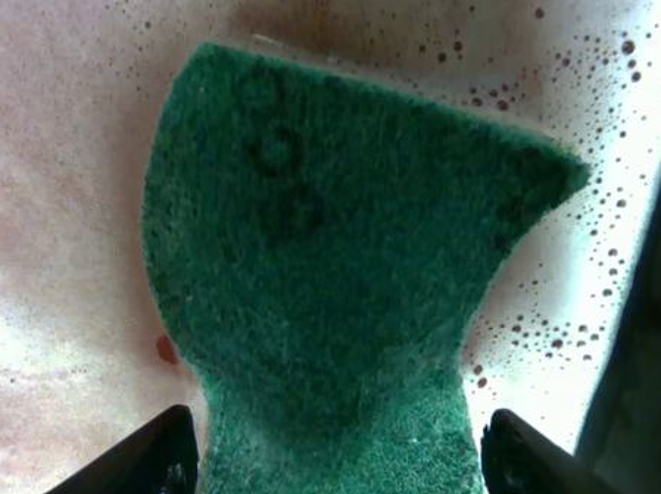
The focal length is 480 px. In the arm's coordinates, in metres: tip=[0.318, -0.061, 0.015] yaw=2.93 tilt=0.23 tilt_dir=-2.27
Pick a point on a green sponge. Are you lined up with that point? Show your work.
Green sponge: at (345, 202)
Where the gripper would land: (336, 432)
Error right in the picture ≈ 0.000 m
Error up in the picture ≈ 0.047 m
Picture right, in the arm's axes = (cos(yaw), sin(yaw)) = (cos(2.93), sin(2.93)) = (-0.978, 0.210)
Picture up, in the arm's axes = (-sin(yaw), cos(yaw)) = (-0.210, -0.978)
Move = error right · picture right + error up · picture up = 0.000 · (-0.978, 0.210) + 0.047 · (-0.210, -0.978) = (-0.010, -0.046) m
Target = tip + move = (0.318, -0.061) + (-0.010, -0.046) = (0.308, -0.107) m
Length of the move = √((-0.010)² + (-0.046)²) = 0.047 m
Lined up (within 0.02 m)? 0.047 ≥ 0.02, so no
